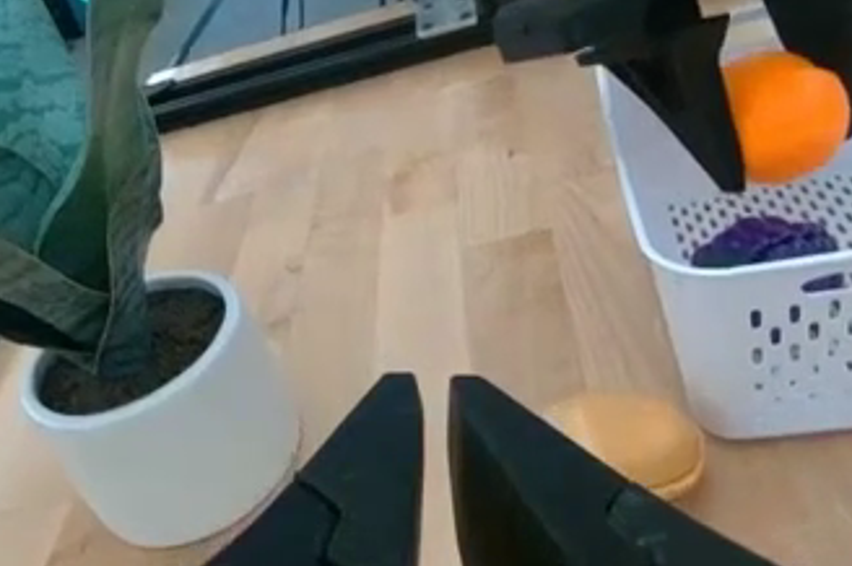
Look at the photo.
| the orange ball at x=790, y=107 width, estimated | 4 cm |
| the white pot at x=180, y=458 distance from the orange ball at x=790, y=107 | 26 cm |
| camera depth of the orange ball at x=790, y=107 | 31 cm |
